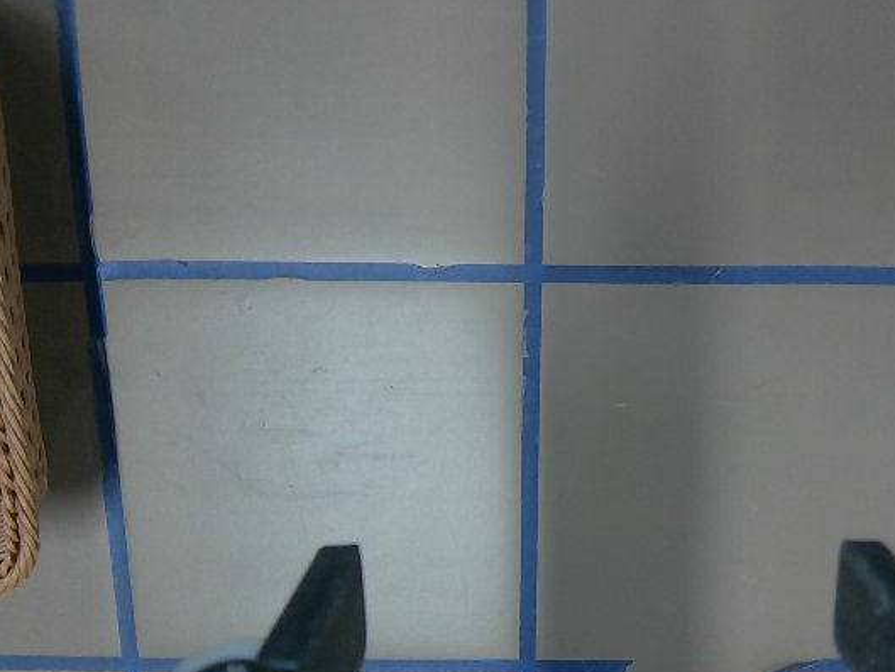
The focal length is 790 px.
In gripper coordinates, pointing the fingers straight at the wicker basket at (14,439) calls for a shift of 27 centimeters to the left and 4 centimeters down.
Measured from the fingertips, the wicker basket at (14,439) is 34 centimeters away.
